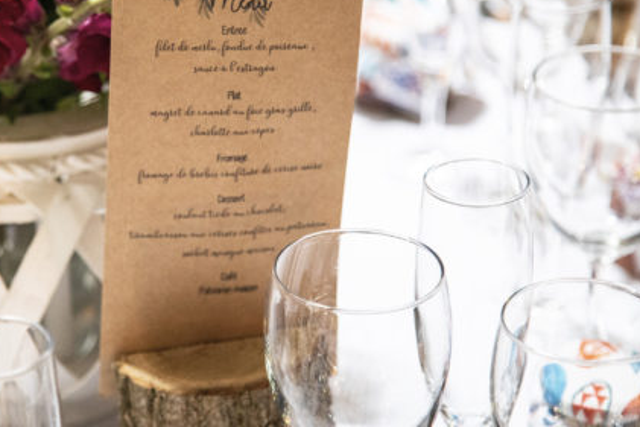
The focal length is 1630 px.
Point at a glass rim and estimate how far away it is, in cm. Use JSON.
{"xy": [361, 310], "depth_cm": 62.3}
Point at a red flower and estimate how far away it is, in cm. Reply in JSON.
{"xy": [3, 25], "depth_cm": 73.2}
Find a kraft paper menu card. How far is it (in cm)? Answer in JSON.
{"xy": [219, 131], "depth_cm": 71.8}
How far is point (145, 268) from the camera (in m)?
0.741
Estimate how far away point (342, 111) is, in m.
0.727
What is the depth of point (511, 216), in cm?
71.4
